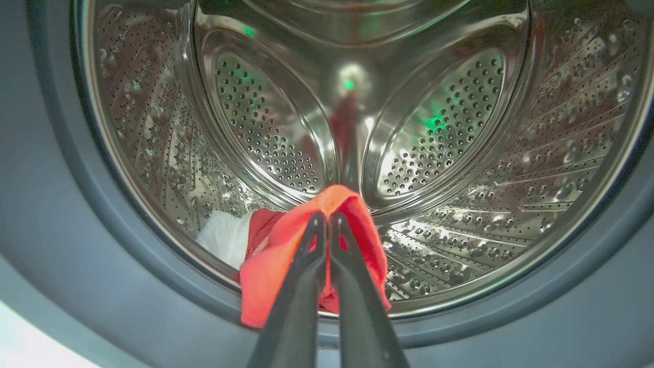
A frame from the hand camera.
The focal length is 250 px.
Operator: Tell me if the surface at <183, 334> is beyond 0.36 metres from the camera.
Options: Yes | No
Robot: No
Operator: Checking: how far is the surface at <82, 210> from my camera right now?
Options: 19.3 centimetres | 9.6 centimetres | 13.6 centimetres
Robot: 13.6 centimetres
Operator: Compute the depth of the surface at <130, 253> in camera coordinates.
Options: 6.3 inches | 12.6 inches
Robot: 6.3 inches
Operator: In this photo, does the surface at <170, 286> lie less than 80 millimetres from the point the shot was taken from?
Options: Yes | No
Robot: No
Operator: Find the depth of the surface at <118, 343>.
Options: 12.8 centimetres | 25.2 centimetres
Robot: 12.8 centimetres
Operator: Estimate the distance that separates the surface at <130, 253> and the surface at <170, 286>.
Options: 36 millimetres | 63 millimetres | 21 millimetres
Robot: 36 millimetres
